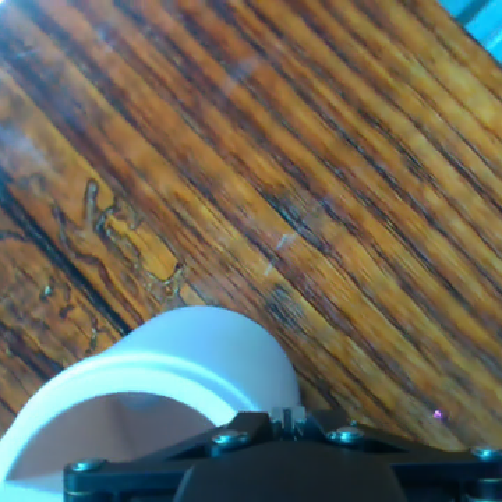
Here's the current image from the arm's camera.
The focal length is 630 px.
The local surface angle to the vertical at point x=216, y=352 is 2°.
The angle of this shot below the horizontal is 80°.
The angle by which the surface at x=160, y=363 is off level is 72°.
